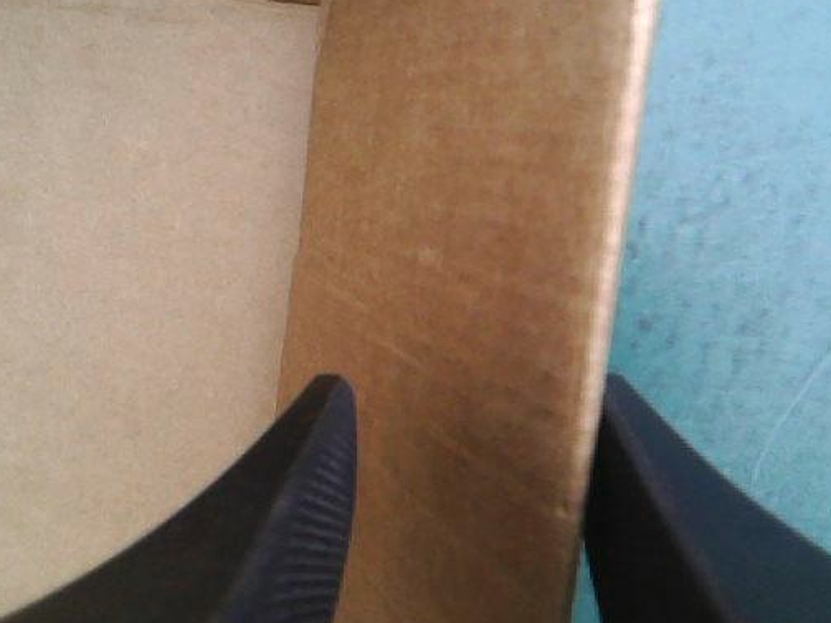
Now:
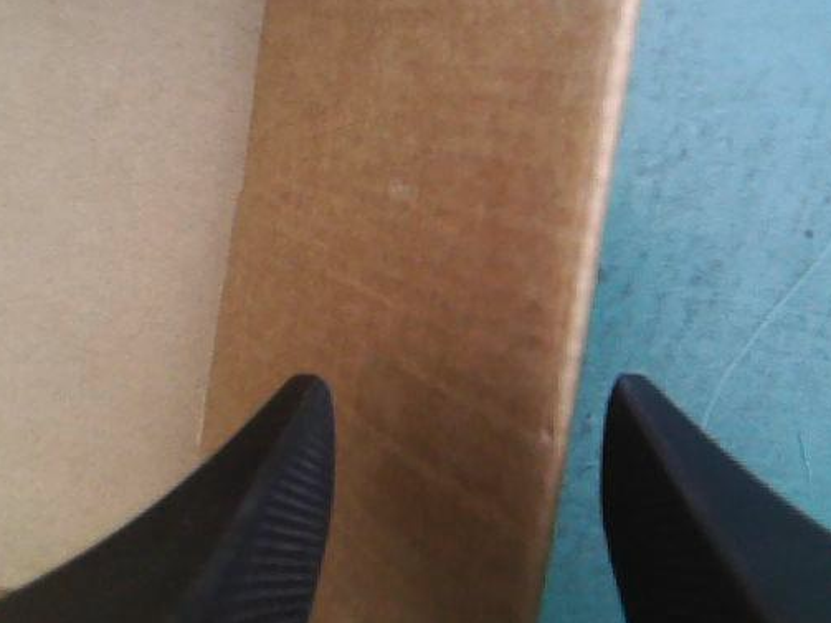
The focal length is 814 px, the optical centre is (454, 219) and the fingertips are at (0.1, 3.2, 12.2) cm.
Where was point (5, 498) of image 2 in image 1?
[50, 551]
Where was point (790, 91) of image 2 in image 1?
out of view
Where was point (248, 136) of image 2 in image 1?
[301, 199]
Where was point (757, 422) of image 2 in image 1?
[810, 475]
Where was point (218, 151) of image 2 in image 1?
[254, 208]
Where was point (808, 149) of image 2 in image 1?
out of view
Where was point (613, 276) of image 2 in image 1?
[657, 326]
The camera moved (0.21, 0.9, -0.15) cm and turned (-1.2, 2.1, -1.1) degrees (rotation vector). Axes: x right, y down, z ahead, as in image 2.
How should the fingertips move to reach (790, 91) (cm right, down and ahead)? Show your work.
In image 1: out of view, so can't triangulate
Depth by eye: about 20.2 cm
Right of the camera = (x - centre x) * depth / focal length = (790 - 454) * 20.2 / 814 = 8.3 cm
Down from the camera = (y - centre y) * depth / focal length = (91 - 219) * 20.2 / 814 = -3.2 cm
From the fingertips = (right, down, depth) - fingertips = (8.3, -3.2, 20.2) - (0.1, 3.2, 12.2) = (8.2, -6.4, 8.0) cm
Between the fingers? no
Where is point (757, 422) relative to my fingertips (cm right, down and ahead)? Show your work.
In image 1: (810, 475)
Lens distortion: small
Without the rotation = (810, 475) rotated by (1.2, -2.1, 1.1) degrees = (768, 459)
Parallax in y = 459 - 422 = 37 px
Pixels from centre = 459 - 219 = 240 px
Depth = (focal length * move down - pixels from centre * move ahead) / parallax = (814 * 0.9 - 240 * (-0.15)) / 37 = (732.6 - (-36)) / 37 = 768.6 / 37 = 20.8 cm
Right of the camera = (x - centre x) * depth / focal length = (757 - 454) * 20.8 / 814 = 7.7 cm
Down from the camera = (y - centre y) * depth / focal length = (422 - 219) * 20.8 / 814 = 5.2 cm
From the fingertips = (right, down, depth) - fingertips = (7.7, 5.2, 20.8) - (0.1, 3.2, 12.2) = (7.6, 2.0, 8.6) cm
Between the fingers? no
